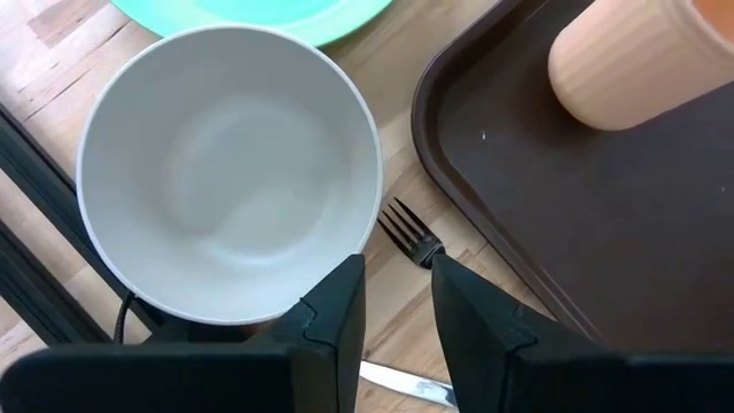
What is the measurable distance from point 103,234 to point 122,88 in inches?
3.22

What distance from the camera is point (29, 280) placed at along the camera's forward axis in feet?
0.812

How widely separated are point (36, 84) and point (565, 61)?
0.366 meters

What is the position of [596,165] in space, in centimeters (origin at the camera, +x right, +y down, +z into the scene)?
(17.3, -3.3, 28.1)

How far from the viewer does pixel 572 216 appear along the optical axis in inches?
10.98

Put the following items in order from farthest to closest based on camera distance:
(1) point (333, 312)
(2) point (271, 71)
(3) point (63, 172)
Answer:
(3) point (63, 172)
(2) point (271, 71)
(1) point (333, 312)

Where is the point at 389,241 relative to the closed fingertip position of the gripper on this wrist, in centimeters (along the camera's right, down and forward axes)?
(0.4, 0.4, 16.4)

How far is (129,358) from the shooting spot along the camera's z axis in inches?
1.37

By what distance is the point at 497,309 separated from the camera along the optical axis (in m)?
0.072

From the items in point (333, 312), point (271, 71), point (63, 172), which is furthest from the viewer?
point (63, 172)

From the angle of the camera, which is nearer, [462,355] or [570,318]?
[462,355]

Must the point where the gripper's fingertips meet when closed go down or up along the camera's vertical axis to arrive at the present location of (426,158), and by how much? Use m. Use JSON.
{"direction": "up", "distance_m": 0.054}

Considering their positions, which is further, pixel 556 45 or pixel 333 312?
pixel 556 45

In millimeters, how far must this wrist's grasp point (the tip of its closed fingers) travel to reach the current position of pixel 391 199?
168

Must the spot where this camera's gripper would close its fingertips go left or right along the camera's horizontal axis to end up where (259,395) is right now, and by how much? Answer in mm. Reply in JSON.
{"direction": "left", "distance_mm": 21}

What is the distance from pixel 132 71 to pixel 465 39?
0.211 metres

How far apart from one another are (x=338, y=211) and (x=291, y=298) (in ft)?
0.229

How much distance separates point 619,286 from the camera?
280 mm

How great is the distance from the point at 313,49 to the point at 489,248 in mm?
183

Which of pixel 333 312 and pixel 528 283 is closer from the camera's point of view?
pixel 333 312

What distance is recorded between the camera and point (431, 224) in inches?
10.87

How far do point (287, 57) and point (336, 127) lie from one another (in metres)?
0.052

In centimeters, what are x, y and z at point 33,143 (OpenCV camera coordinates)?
(-23.6, -4.6, 25.8)

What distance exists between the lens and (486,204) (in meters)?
0.276

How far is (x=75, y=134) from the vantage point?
263mm

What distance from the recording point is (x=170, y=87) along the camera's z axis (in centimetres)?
22.4

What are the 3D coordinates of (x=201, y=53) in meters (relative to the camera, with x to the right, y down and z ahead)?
(-0.099, -0.092, 0.217)
